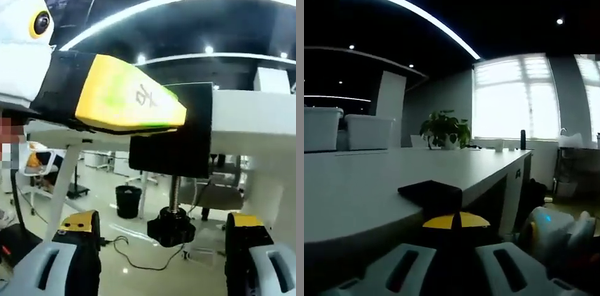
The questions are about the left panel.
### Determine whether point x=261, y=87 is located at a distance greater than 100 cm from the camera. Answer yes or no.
Yes.

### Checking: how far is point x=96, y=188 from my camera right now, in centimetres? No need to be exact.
216 cm.

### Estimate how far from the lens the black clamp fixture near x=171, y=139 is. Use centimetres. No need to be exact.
8 cm.

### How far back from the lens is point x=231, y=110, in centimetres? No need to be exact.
7 cm.

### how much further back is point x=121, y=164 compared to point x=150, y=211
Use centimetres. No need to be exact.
168 cm.

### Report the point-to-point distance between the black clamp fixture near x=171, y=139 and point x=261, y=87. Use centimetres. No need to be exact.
330 cm.

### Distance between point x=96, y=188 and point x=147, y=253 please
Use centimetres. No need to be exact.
157 cm.

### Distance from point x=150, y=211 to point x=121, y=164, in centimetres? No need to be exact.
181 cm.

